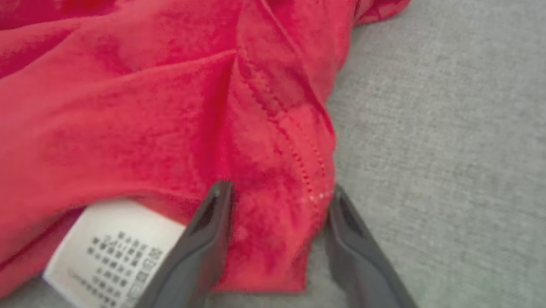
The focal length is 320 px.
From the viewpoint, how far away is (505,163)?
9.8cm

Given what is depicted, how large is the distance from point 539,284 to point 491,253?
13 millimetres

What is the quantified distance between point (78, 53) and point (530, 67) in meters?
0.182

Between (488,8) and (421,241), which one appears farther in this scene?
(488,8)

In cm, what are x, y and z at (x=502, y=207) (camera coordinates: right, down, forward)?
(6.7, 1.5, 9.0)

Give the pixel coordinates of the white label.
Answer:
(110, 261)

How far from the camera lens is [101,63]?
13.2cm

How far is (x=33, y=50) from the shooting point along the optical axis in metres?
0.154

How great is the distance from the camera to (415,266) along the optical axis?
8.4 cm

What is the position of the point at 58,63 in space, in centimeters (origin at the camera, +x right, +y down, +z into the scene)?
(-8.9, -3.7, 13.5)

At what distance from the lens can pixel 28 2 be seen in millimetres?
177

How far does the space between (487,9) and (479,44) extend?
1.17 inches

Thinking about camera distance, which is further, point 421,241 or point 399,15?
point 399,15

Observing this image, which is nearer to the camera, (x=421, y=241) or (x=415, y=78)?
(x=421, y=241)

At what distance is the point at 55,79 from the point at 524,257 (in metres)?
0.174

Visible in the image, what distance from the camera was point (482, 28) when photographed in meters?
0.140

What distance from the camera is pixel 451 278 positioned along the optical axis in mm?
81

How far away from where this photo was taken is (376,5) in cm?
15.1
